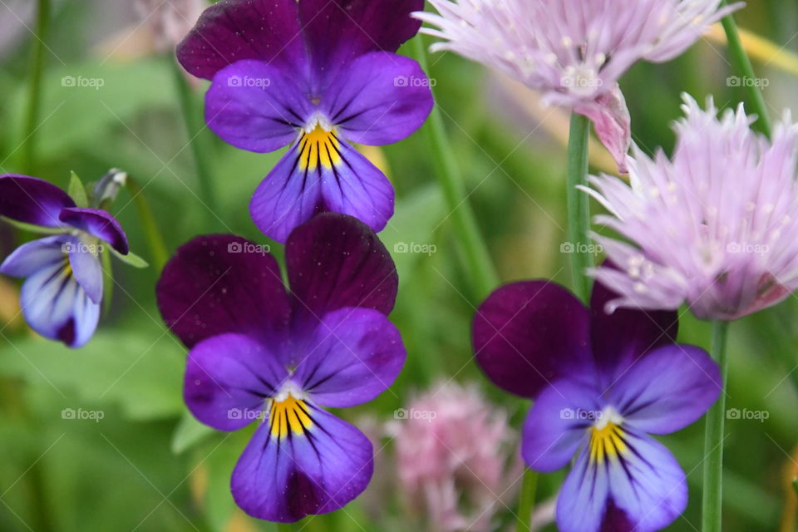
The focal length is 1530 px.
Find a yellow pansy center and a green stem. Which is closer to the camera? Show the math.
Yellow pansy center: pixel (607, 436), depth ≈ 12.7 cm
Green stem: pixel (458, 197), depth ≈ 16.8 cm
Depths: 12.7 < 16.8
Closer: yellow pansy center
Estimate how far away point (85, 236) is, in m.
0.14
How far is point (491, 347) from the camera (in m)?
0.12
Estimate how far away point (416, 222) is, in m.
0.20
